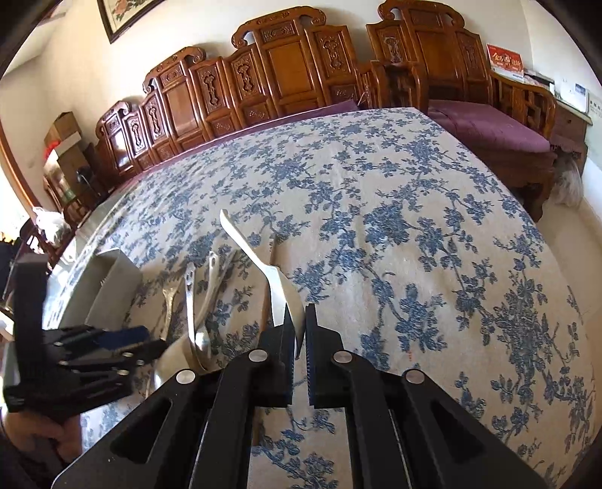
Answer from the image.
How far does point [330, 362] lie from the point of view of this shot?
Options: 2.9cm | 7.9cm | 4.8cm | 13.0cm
7.9cm
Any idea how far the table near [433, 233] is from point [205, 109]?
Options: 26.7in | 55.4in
55.4in
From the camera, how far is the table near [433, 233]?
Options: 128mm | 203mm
203mm
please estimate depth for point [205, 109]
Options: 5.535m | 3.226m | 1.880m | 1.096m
1.096m
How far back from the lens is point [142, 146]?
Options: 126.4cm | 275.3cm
126.4cm
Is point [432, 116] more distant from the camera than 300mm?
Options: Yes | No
Yes
